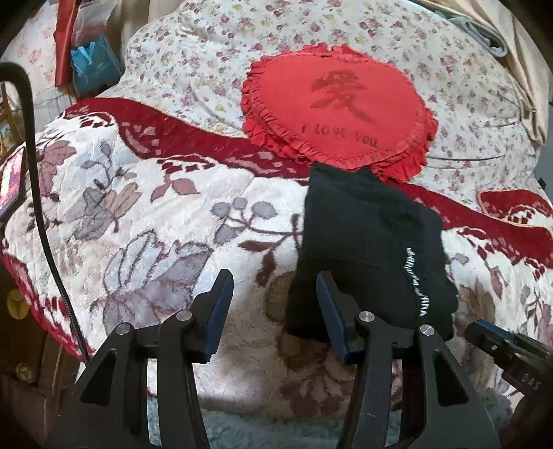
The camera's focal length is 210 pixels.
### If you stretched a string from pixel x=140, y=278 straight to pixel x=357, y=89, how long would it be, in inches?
~17.6 in

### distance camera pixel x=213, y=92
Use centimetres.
I'd say 44.4 cm.

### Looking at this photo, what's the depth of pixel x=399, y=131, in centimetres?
The camera is 31.9 cm from pixel x=399, y=131.

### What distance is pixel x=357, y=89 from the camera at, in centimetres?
Roughly 31.6 cm from the viewpoint.

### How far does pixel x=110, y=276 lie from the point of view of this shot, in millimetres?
Its depth is about 179 mm.

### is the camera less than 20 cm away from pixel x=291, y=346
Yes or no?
yes

